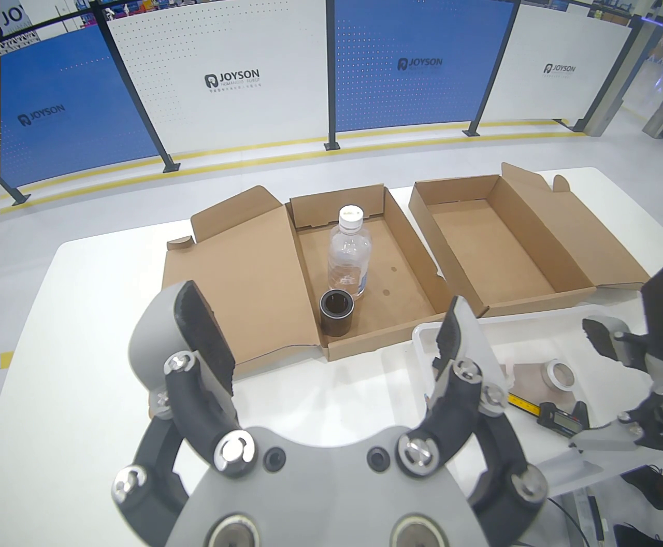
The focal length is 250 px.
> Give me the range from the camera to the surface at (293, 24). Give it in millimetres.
About 1611 millimetres from the camera.
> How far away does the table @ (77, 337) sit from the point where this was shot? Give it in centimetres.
Close to 42 centimetres.
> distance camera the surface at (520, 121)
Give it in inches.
I'd say 101 inches.
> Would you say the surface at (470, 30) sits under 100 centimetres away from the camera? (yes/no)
No
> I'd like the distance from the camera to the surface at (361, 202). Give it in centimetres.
It's 54 centimetres away.
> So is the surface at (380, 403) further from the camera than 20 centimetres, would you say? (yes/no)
Yes
